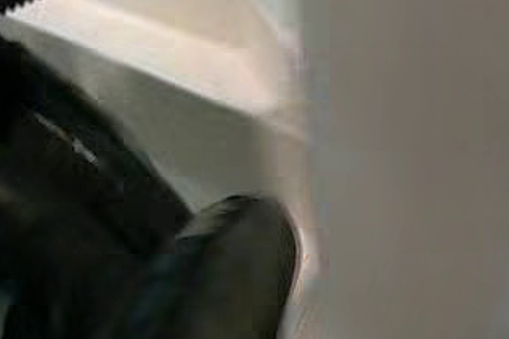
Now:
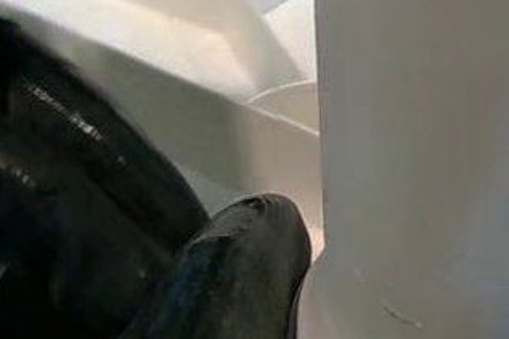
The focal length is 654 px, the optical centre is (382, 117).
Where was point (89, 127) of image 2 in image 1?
[90, 155]
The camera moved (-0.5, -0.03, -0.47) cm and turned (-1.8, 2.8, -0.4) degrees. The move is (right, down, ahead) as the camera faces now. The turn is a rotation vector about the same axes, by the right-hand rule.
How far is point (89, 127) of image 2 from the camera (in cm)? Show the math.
Same point in image 1: (90, 155)
Lens distortion: small
With the camera's turn undone = (90, 155) rotated by (1.8, -2.8, 0.4) degrees = (51, 133)
Shift in x = 51 - 89 = -38 px
Pixels from centre = 51 - 382 = -331 px
Depth = (focal length × move right - pixels from centre × move ahead) / shift = (654 × (-0.5) - (-331) × (-0.47)) / (-38) = (-327 - 155.57) / (-38) = -482.57 / (-38) = 12.7 cm
